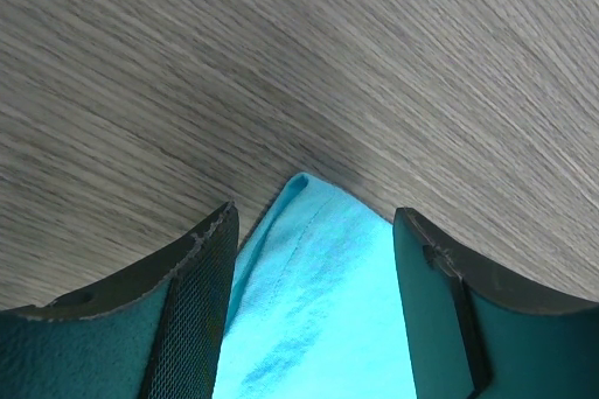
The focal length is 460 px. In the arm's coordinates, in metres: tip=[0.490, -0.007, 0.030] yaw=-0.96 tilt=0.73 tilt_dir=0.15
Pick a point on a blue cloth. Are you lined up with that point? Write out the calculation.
Blue cloth: pixel (317, 364)
Where the gripper would land if lowered straight down: (306, 204)
Offset right in the image ≈ 0.006 m
Offset up in the image ≈ -0.069 m
Image right, in the arm's axes = (cos(yaw), sin(yaw)) = (cos(-0.96), sin(-0.96)) = (0.574, -0.819)
Image up, in the arm's axes = (-sin(yaw), cos(yaw)) = (0.819, 0.574)
Move = offset right × image right + offset up × image up = 0.006 × (0.574, -0.819) + (-0.069) × (0.819, 0.574) = (-0.053, -0.045) m
Goal = tip + move = (0.490, -0.007) + (-0.053, -0.045) = (0.437, -0.052) m
Length of the move = √((-0.053)² + (-0.045)²) = 0.070 m
Lined up (within 0.02 m)? 0.070 ≥ 0.02, so no
